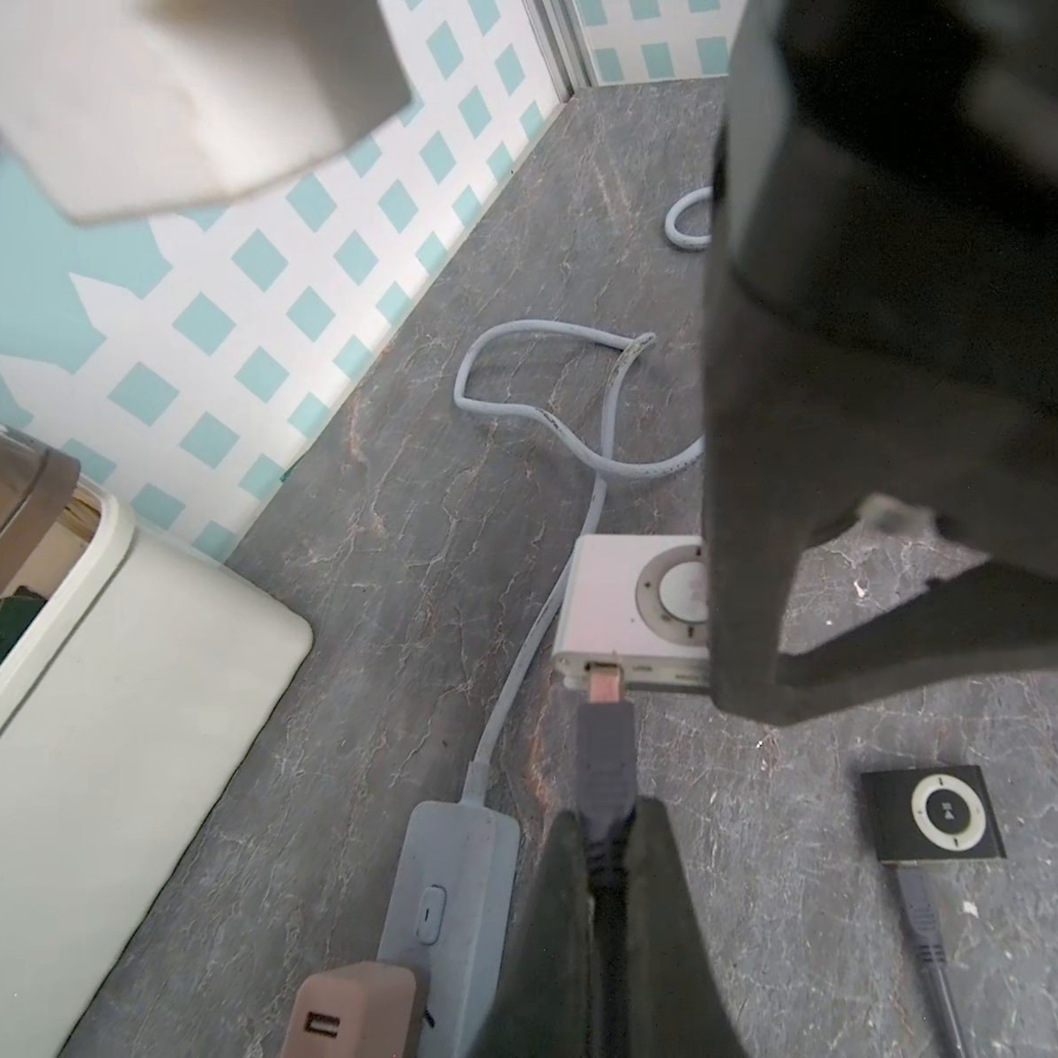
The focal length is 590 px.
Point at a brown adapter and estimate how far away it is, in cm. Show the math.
Position in the image: (356, 1016)
Edge pixels: (293, 1009), (423, 1009)
Span in the image = 423 - 293 = 130 px
Real span ≈ 4.5 cm
Depth = focal length × real span / span in the image = 590 × 4.5 / 130 = 20.4 cm
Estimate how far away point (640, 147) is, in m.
0.497
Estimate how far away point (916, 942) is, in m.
0.203
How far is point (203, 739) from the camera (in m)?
0.305
